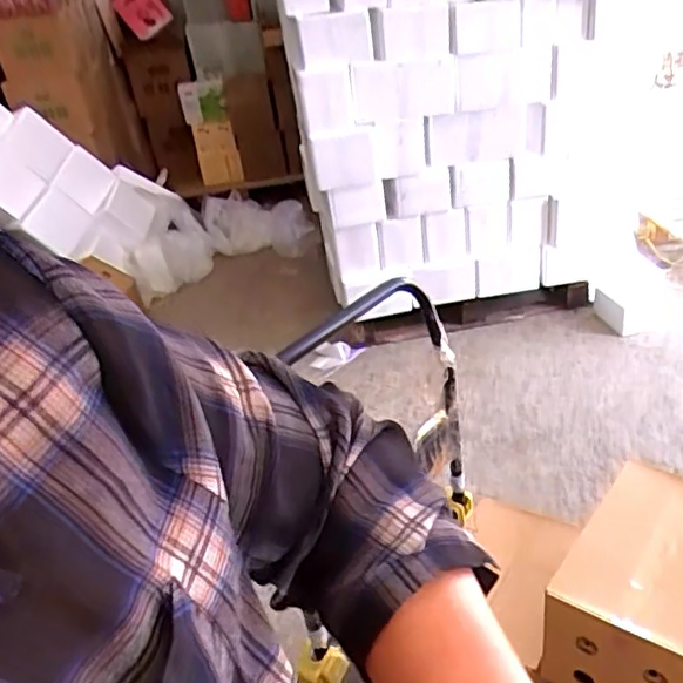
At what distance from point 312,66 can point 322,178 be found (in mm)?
356

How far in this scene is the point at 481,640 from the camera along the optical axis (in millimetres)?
315

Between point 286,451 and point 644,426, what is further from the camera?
point 644,426

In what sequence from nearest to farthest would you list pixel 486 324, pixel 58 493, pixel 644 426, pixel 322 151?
pixel 58 493, pixel 644 426, pixel 322 151, pixel 486 324

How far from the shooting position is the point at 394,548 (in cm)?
34.0

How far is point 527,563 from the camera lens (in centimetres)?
113.7

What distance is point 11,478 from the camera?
0.228 m

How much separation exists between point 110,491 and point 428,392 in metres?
1.152

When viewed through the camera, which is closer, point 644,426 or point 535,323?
point 644,426

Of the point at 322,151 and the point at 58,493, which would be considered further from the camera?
the point at 322,151

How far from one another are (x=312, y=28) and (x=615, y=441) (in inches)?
62.20

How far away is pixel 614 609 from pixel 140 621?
2.339 ft

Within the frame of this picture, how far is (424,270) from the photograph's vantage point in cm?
272.6

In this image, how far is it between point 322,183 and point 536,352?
986 millimetres

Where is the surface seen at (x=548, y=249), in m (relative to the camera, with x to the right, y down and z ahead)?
(0.829, -0.367, 2.729)

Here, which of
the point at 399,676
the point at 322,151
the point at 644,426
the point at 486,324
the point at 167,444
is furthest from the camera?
the point at 486,324

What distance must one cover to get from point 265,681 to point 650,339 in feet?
8.709

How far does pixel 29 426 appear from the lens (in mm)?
234

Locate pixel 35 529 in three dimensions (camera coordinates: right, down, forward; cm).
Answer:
(-9.5, 5.9, 22.9)

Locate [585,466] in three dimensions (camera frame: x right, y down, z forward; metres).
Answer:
(0.738, 0.379, 2.038)

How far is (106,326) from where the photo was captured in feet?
0.846

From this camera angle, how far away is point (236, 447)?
31.4 cm

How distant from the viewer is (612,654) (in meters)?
0.787
